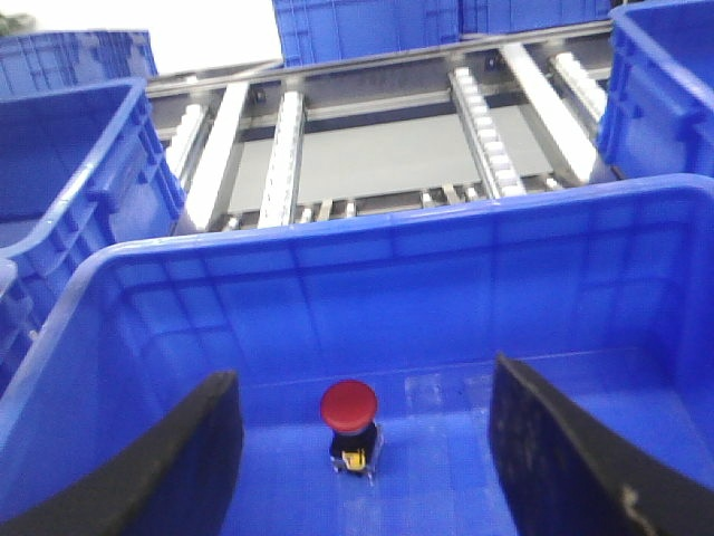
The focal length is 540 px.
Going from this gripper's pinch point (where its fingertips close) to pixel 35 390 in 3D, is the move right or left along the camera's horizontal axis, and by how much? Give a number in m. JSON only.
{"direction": "left", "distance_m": 0.175}

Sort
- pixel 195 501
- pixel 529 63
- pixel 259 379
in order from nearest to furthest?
1. pixel 195 501
2. pixel 259 379
3. pixel 529 63

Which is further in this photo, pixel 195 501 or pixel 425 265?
pixel 425 265

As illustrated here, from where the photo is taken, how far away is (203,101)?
956 mm

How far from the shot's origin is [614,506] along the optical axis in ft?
0.216

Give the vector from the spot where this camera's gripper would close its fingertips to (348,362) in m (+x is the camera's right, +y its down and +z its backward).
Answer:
(-0.011, 0.055, -0.328)

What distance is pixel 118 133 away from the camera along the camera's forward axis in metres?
0.529

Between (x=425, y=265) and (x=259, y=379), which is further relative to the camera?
(x=259, y=379)

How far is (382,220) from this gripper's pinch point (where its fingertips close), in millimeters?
252

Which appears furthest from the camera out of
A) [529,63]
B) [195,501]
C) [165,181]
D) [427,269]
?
[529,63]

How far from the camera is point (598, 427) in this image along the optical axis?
87 millimetres

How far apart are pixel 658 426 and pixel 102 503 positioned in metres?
0.413

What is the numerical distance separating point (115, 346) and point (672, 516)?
377 millimetres

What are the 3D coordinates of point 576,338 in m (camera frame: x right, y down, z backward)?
(0.170, 0.065, -0.434)

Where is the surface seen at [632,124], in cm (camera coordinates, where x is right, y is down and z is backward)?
(27.9, -13.6, -56.8)

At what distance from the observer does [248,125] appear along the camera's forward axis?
3.050 feet

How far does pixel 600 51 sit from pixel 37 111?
840 millimetres

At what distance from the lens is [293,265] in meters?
0.378

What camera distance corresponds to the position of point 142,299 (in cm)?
39.5

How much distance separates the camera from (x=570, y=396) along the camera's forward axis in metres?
0.417

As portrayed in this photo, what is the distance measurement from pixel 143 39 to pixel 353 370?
5.154ft

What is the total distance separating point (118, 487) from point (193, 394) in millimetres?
28

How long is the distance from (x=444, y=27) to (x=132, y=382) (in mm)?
1063

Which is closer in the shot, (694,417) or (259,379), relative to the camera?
(694,417)

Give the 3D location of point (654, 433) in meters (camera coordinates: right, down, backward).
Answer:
(0.206, 0.124, -0.387)

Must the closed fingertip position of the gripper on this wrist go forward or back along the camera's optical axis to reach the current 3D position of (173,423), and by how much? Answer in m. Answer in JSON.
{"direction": "back", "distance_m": 0.027}

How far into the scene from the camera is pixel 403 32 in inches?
47.55
